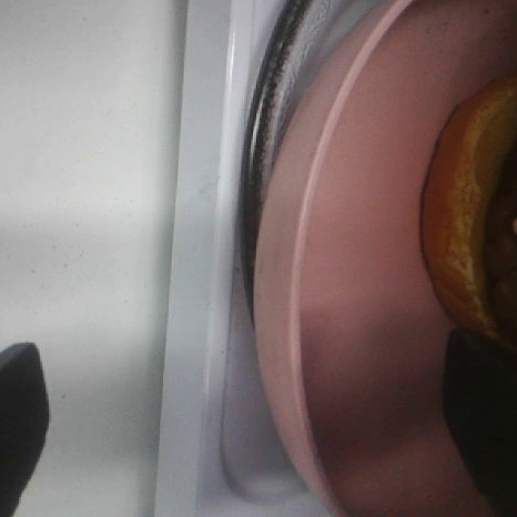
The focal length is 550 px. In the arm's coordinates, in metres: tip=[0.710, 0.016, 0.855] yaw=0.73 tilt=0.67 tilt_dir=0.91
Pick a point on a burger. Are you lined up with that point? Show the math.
Burger: pixel (516, 218)
Going straight down, the gripper lands at: (74, 270)
Error right in the image ≈ 0.106 m
Error up in the image ≈ 0.021 m
Image right, in the arm's axes = (cos(yaw), sin(yaw)) = (cos(0.73), sin(0.73)) = (0.745, 0.667)
Image up, in the arm's axes = (-sin(yaw), cos(yaw)) = (-0.667, 0.745)
Move = error right · image right + error up · image up = 0.106 · (0.745, 0.667) + 0.021 · (-0.667, 0.745) = (0.065, 0.086) m
Target = tip + move = (0.710, 0.016) + (0.065, 0.086) = (0.775, 0.102) m
Length of the move = √(0.065² + 0.086²) = 0.108 m
Lined up (within 0.02 m)? 0.108 ≥ 0.02, so no
